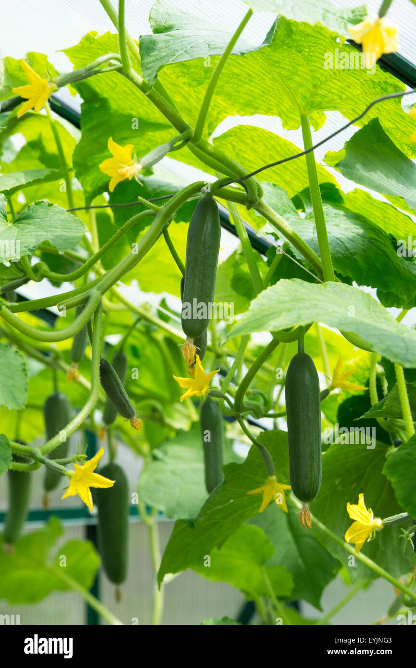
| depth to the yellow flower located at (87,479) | 83.2 cm |
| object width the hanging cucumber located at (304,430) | 2.8 cm |
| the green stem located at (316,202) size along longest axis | 16.6 cm |
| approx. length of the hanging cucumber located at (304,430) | 16.2 cm |
